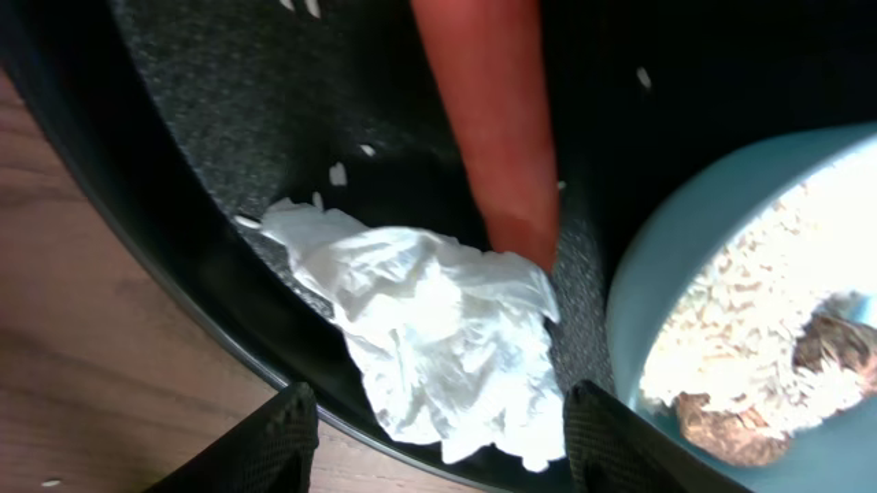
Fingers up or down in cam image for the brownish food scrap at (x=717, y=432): Down.
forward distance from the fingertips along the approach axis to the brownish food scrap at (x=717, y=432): 1.7 centimeters.
